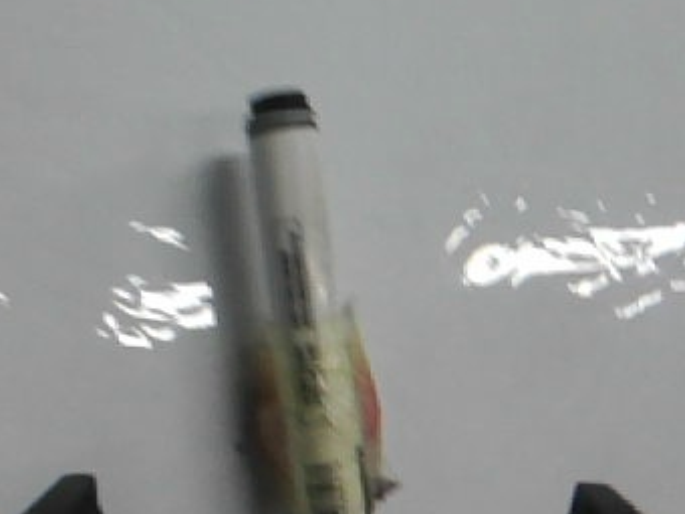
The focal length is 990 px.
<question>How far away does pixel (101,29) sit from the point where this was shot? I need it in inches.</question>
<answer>8.3 in.</answer>
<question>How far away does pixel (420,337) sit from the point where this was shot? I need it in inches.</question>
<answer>9.4 in.</answer>
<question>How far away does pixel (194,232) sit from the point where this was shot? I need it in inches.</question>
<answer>8.6 in.</answer>
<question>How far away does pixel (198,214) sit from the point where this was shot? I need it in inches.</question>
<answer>8.6 in.</answer>
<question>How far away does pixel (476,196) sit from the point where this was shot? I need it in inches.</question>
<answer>9.8 in.</answer>
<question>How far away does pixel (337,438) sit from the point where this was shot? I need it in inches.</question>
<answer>8.3 in.</answer>
